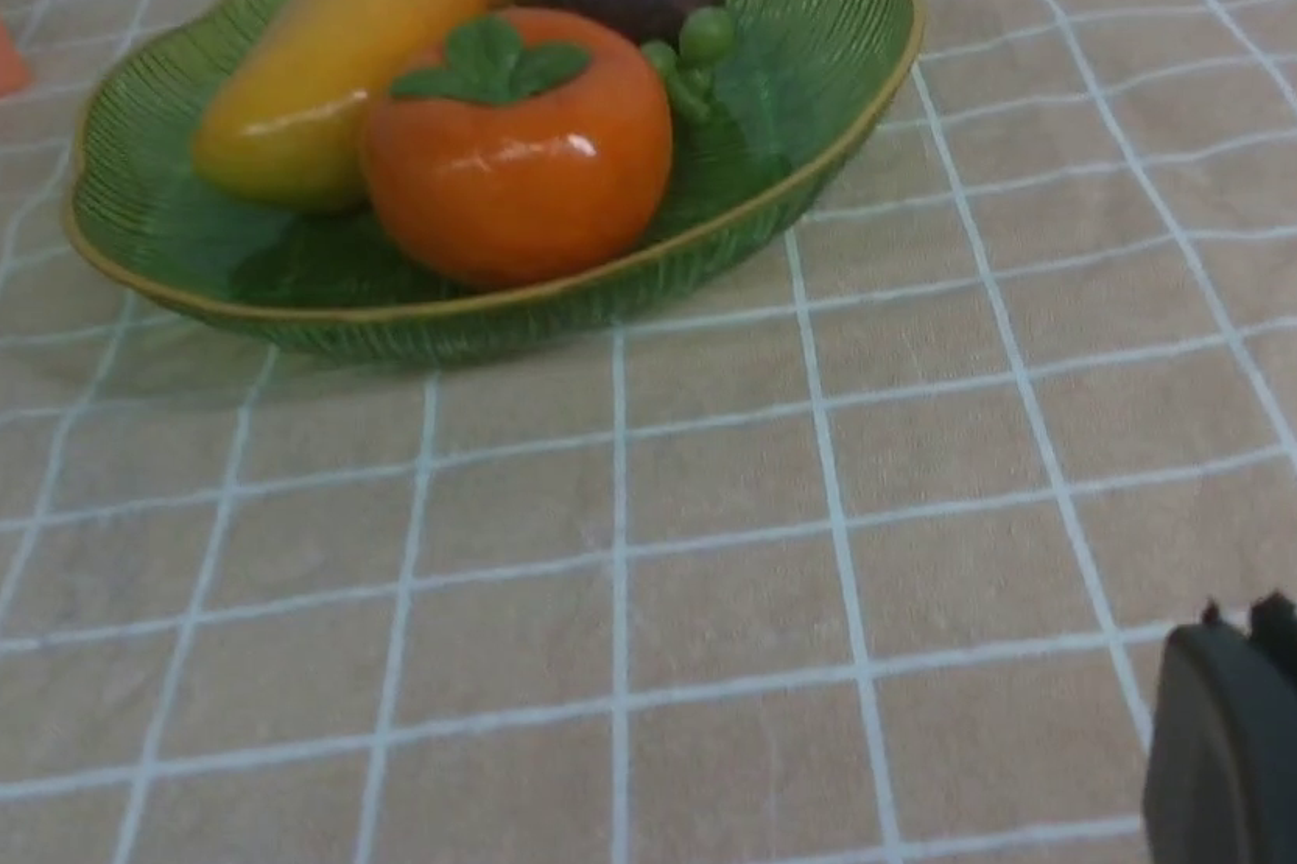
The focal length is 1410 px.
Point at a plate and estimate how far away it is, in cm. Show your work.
Location: (288, 279)
Opposite edges: (66, 231), (922, 15)
Size in pixels = sqrt((922 - 66)**2 + (231 - 15)**2) = 883 px
Real size ~ 24.2 cm
Depth = focal length * real size / size in pixels = 1410 * 24.2 / 883 = 38.6 cm
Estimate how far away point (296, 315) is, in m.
0.331
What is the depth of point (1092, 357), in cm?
33.7
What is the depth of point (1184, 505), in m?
0.298
